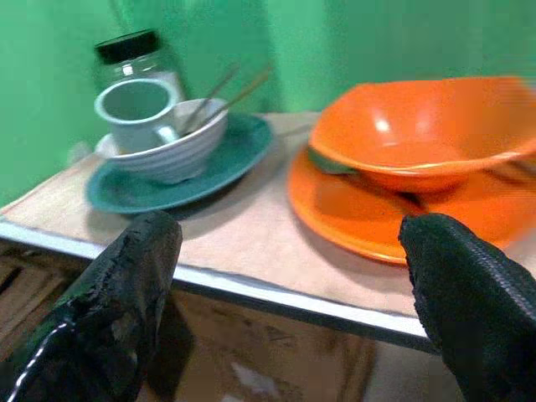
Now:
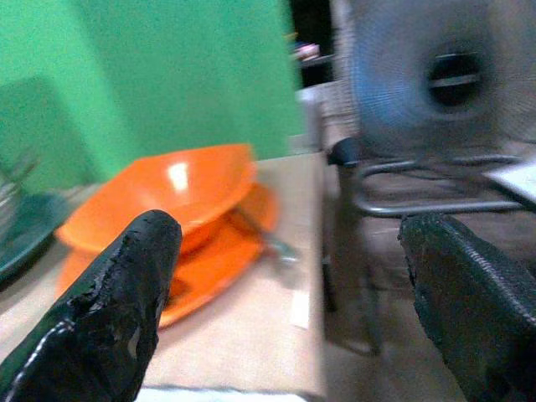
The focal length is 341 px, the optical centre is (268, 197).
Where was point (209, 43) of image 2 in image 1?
out of view
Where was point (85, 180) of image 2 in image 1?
[264, 107]
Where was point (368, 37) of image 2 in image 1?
out of view
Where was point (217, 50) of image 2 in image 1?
out of view
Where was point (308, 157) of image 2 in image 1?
out of view
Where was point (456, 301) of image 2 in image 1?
on the gripper
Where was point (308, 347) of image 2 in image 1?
out of view
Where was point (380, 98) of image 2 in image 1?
out of view
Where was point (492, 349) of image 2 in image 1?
on the gripper
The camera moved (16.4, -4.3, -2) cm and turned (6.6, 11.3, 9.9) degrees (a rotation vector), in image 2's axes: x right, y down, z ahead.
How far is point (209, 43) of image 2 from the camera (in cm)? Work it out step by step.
Match in image 1: out of view, so can't triangulate
Depth by eye: about 41.0 cm
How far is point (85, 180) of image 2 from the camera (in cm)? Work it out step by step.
Match in image 1: (264, 107)
Lens distortion: small
With the camera's turn undone = (264, 107) rotated by (-6.6, -11.3, -9.9) degrees = (185, 154)
Parallax in x = 185 - 85 = 100 px
Pixels from centre = 185 - 268 = -83 px
Depth = (focal length * move right - pixels from centre * move ahead) / parallax = (341 * 16.4 - (-83) * (-2)) / 100 = (5592.4 - 166) / 100 = 5426.4 / 100 = 54.3 cm
